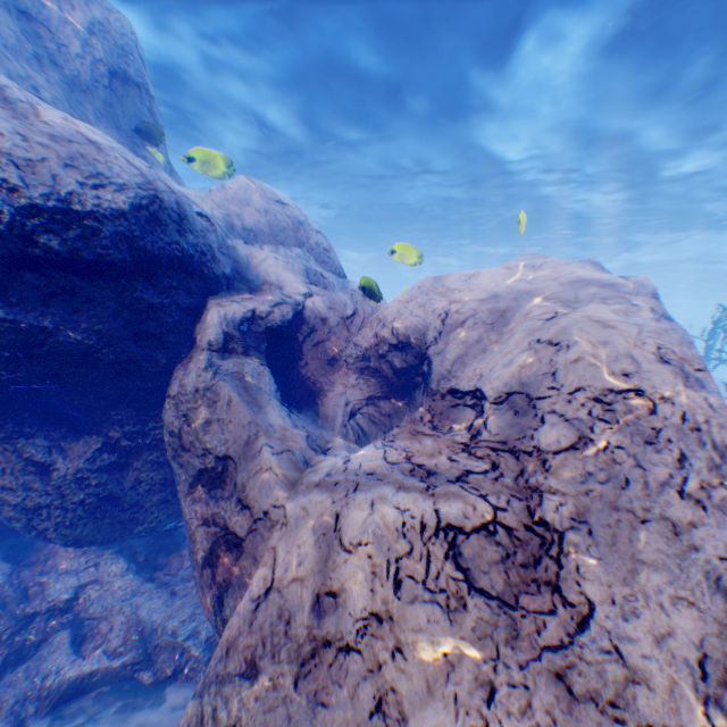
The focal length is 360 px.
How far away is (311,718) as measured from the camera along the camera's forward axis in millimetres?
2506

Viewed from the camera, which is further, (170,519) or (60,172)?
(170,519)

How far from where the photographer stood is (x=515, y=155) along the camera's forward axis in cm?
1407

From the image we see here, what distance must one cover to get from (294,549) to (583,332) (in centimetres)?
329

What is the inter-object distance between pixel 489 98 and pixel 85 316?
1224cm

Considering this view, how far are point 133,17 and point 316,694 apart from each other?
13793 mm

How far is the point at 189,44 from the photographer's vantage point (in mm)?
9781

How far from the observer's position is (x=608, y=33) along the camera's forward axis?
834cm

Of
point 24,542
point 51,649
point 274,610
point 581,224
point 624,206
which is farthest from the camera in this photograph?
point 581,224

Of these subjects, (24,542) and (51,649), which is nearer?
(51,649)

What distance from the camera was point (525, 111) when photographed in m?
11.4

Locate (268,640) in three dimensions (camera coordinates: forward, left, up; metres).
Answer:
(2.89, 0.75, -2.20)

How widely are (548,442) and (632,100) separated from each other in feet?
41.5

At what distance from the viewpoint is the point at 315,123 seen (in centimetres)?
1304

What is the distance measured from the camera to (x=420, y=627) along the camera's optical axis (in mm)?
2639

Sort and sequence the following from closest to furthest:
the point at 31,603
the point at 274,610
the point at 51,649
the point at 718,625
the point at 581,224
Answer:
the point at 718,625 < the point at 274,610 < the point at 51,649 < the point at 31,603 < the point at 581,224

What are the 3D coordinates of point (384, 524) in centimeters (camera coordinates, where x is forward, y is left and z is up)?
(285, -16, -126)

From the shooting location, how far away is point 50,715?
4.60m

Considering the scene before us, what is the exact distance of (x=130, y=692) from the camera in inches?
195

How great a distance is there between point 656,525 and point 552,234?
25.3 meters

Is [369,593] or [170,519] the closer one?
[369,593]

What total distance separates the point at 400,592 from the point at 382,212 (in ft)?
73.3

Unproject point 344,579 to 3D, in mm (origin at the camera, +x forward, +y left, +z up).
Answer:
(2793, 144, -1663)
